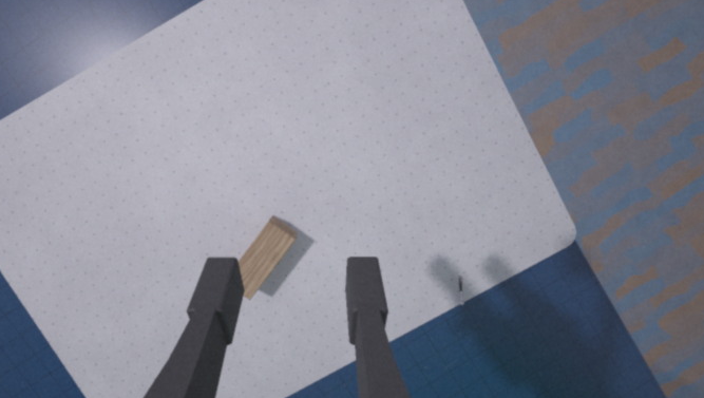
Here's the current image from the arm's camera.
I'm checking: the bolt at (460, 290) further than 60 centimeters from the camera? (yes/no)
no

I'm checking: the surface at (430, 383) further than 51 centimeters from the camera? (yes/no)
no

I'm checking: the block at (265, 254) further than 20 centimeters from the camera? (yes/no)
yes

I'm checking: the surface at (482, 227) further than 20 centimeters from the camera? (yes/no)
yes

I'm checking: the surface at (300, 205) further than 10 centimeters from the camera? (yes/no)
yes

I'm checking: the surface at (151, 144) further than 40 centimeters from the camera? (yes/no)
no

